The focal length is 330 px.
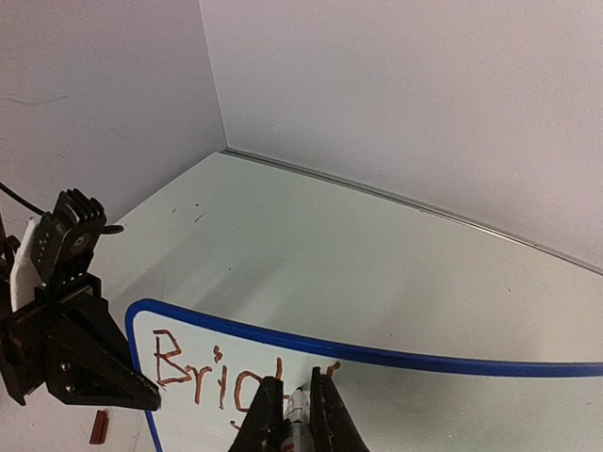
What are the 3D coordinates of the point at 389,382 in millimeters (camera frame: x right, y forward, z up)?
(41, 125, -67)

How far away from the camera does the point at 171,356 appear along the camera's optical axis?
15.8 centimetres

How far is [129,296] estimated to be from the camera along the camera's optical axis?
419mm

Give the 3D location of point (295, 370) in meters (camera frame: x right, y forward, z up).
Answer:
(0.000, 0.137, -0.065)

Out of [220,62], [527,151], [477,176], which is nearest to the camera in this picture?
[527,151]

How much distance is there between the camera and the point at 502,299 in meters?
0.35

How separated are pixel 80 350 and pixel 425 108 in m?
0.49

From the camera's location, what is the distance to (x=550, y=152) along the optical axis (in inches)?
13.48

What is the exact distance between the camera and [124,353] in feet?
0.57

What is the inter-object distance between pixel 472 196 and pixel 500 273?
140 millimetres

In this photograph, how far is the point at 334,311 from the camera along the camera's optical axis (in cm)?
37.5

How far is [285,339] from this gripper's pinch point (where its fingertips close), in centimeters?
4.3

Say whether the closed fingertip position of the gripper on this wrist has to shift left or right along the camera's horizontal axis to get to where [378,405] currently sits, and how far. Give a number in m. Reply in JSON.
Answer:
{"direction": "right", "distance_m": 0.036}

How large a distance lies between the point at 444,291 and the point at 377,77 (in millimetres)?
321

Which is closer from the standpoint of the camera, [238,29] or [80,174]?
[80,174]

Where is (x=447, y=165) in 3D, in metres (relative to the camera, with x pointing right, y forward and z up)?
(0.237, 0.461, 0.096)

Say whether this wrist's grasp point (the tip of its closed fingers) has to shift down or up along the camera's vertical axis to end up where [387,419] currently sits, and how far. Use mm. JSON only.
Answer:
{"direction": "down", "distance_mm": 38}

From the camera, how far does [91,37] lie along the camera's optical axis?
1.317 feet

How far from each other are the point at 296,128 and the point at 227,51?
0.704ft

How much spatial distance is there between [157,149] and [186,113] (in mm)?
97

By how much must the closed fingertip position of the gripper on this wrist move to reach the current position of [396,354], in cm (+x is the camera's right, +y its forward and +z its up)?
(4.0, 3.1, -0.2)

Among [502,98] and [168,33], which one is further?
[168,33]

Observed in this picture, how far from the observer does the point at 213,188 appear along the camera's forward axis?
60.1cm

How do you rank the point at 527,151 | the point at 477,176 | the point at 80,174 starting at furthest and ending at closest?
the point at 80,174 → the point at 477,176 → the point at 527,151

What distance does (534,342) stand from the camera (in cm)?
29.7

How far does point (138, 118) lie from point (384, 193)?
1.558 ft

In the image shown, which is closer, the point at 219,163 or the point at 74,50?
the point at 74,50
